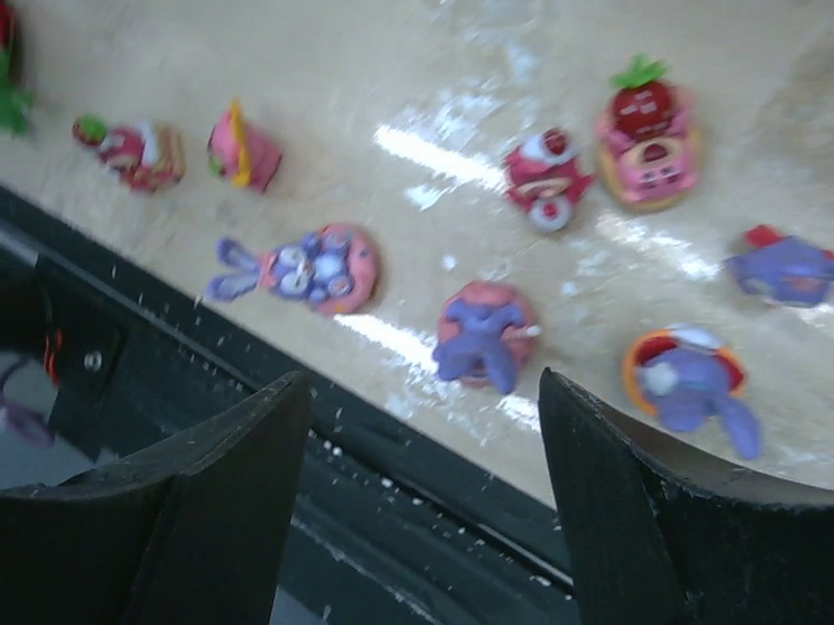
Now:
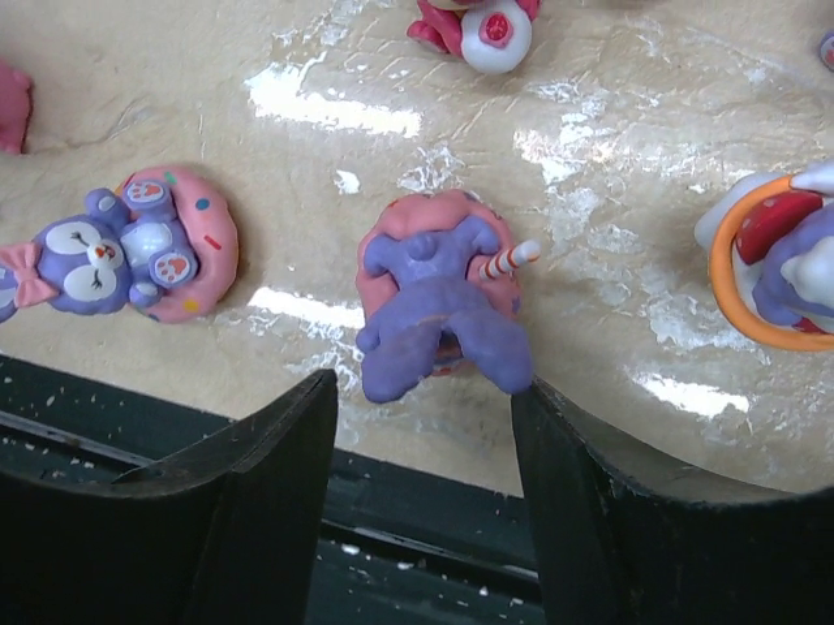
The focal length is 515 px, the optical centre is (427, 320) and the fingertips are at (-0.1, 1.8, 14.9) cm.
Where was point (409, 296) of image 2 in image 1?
[465, 337]
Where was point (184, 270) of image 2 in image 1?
[344, 288]
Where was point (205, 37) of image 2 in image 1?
[390, 159]
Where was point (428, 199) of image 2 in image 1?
[491, 287]
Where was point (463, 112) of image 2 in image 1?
[524, 243]
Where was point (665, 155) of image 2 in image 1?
[631, 297]
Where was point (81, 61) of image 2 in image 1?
[312, 151]
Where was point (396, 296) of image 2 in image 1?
[459, 336]
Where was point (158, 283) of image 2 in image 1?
[328, 292]
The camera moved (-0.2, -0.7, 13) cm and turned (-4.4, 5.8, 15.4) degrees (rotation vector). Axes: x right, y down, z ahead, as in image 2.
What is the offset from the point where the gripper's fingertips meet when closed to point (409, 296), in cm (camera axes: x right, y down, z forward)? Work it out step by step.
Match in image 1: (465, 337)
Lens distortion: small
With the camera's turn undone = (465, 337) rotated by (4.4, -5.8, -15.4) degrees = (411, 294)
Disparity in x = 411 - 409 = 2 px, too small to triangulate
Estimated depth ≈ 14.9 cm
Right of the camera = (x - centre x) * depth / focal length = (409 - 427) * 14.9 / 515 = -0.5 cm
Down from the camera = (y - centre y) * depth / focal length = (296 - 320) * 14.9 / 515 = -0.7 cm
From the fingertips = (right, down, depth) - fingertips = (-0.5, -0.7, 14.9) - (-0.1, 1.8, 14.9) = (-0.4, -2.5, 0.0) cm
If I closed now, would that point be between the fingertips? no
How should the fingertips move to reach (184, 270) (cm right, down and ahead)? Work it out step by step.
Match in image 1: (344, 288)
Lens distortion: small
With the camera's turn undone = (344, 288) rotated by (4.4, -5.8, -15.4) degrees = (278, 278)
Disparity in x = 278 - 184 = 94 px
Pixels from centre = 278 - 427 = -149 px
Depth = (focal length * move right - pixels from centre * move ahead) / disparity = (515 * (-0.2) - (-149) * 13) / 94 = (-103 - (-1937)) / 94 = 1834 / 94 = 19.5 cm
Right of the camera = (x - centre x) * depth / focal length = (184 - 427) * 19.5 / 515 = -9.2 cm
Down from the camera = (y - centre y) * depth / focal length = (270 - 320) * 19.5 / 515 = -1.9 cm
From the fingertips = (right, down, depth) - fingertips = (-9.2, -1.9, 19.5) - (-0.1, 1.8, 14.9) = (-9.1, -3.7, 4.6) cm
If I closed now, would that point be between the fingertips? no
